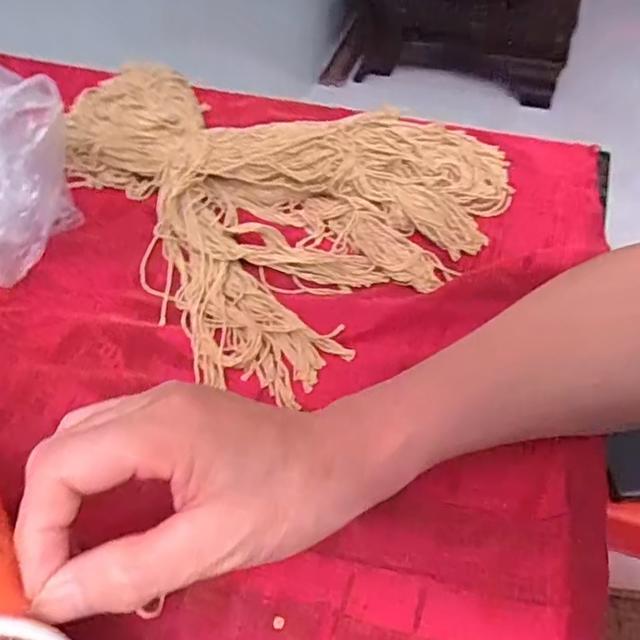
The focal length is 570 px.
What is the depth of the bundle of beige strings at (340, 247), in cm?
47.5
